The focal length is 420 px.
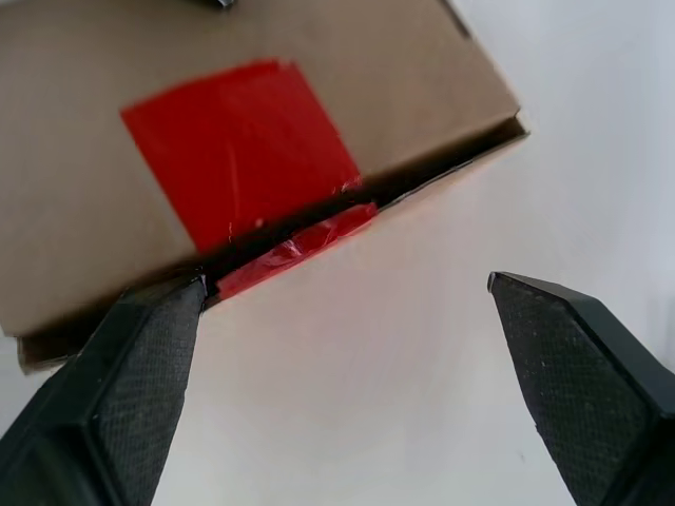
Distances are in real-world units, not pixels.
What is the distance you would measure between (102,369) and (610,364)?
0.248ft

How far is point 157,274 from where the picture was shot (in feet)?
0.318

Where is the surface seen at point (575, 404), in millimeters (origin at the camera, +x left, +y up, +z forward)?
(-41, -26, 70)

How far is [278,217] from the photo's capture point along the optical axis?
10.4 centimetres

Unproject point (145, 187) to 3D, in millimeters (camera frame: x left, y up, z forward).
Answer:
(46, 16, 100)

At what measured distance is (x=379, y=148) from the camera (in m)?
0.114

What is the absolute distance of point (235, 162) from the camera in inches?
4.14

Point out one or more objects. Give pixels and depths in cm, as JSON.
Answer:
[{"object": "tape", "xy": [238, 148], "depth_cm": 10.6}]

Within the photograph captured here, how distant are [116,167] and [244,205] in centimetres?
3.2

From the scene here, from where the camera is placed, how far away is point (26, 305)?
0.090 m

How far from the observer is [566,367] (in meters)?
0.072

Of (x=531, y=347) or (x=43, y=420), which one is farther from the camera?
(x=531, y=347)

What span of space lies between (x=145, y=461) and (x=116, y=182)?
0.065 metres

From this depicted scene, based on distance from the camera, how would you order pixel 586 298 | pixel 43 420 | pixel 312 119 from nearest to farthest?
pixel 43 420, pixel 586 298, pixel 312 119

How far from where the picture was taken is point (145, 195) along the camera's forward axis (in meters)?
0.100

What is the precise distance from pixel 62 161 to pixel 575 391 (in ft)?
0.394

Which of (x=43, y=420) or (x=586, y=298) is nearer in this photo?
(x=43, y=420)

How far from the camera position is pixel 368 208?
0.353 ft
